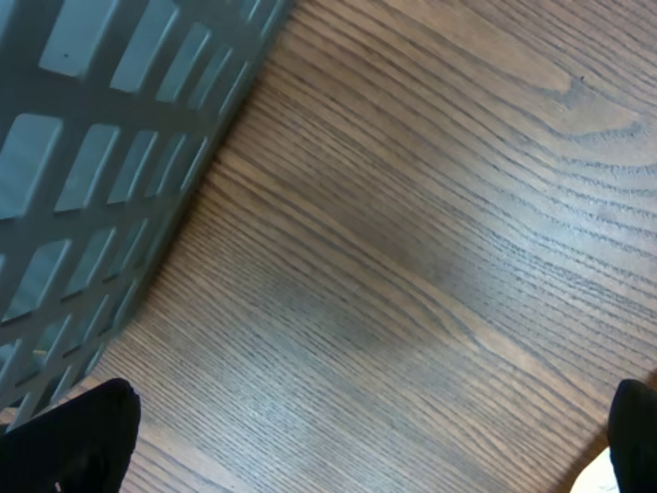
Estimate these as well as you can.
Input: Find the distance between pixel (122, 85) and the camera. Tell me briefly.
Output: Pixel (122, 85) is at a depth of 12.1 cm.
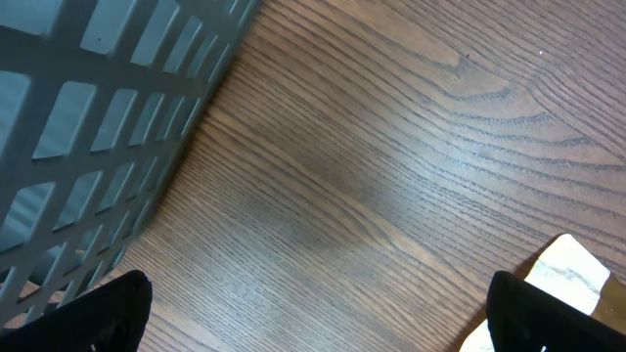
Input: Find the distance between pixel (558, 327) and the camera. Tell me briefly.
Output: Pixel (558, 327) is at a depth of 6.8 cm.
